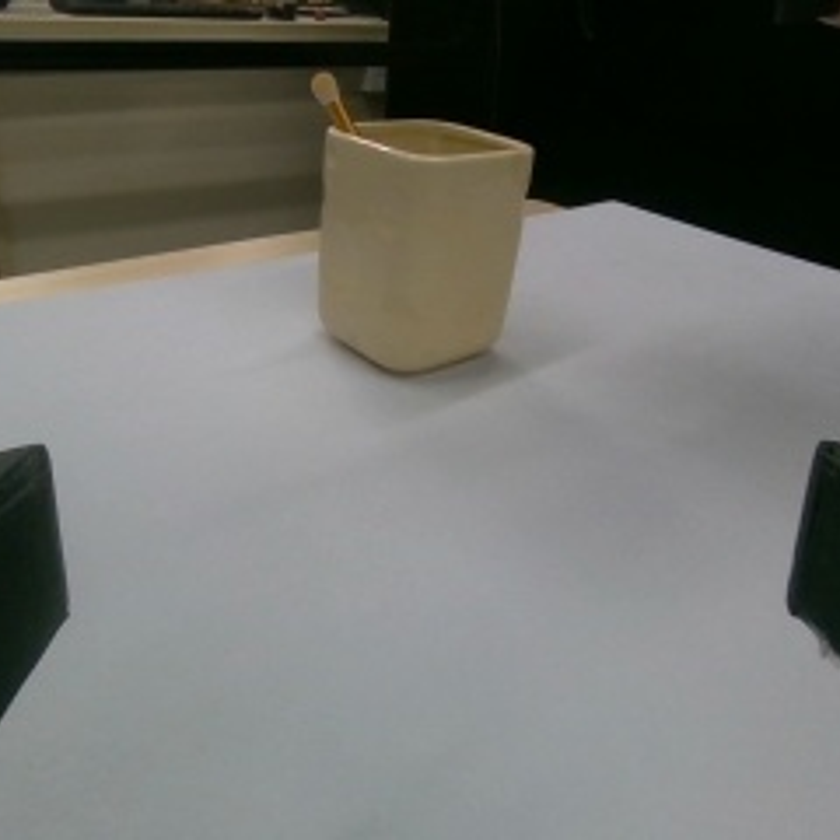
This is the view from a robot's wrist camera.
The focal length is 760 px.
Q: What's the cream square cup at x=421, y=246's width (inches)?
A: 3.7
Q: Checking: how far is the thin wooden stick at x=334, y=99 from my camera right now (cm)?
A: 36.8
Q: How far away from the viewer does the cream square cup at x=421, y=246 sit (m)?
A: 0.349
